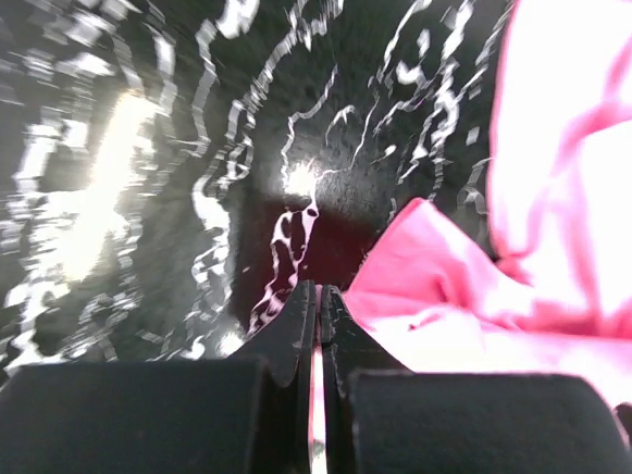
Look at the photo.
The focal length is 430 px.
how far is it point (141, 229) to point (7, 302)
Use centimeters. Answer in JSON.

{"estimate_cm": 9.2}

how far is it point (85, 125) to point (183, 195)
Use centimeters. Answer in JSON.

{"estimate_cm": 6.5}

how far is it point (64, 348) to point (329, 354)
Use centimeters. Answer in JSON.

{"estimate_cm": 25.3}

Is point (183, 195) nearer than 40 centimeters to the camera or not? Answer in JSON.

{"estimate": true}

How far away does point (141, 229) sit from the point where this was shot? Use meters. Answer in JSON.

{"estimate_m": 0.263}

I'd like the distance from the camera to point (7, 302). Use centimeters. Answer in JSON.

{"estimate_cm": 25.9}

